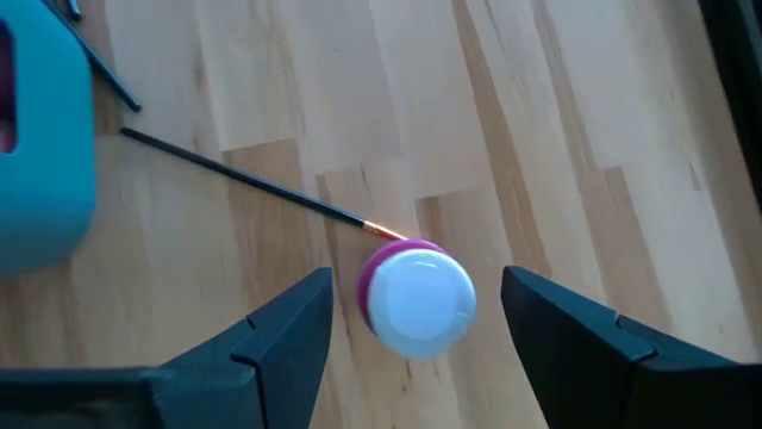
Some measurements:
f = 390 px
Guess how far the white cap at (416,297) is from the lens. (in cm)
Roughly 9.4 cm.
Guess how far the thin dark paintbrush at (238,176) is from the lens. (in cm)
Roughly 19.1 cm.
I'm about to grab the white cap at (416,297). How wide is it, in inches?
Just about 1.0 in.
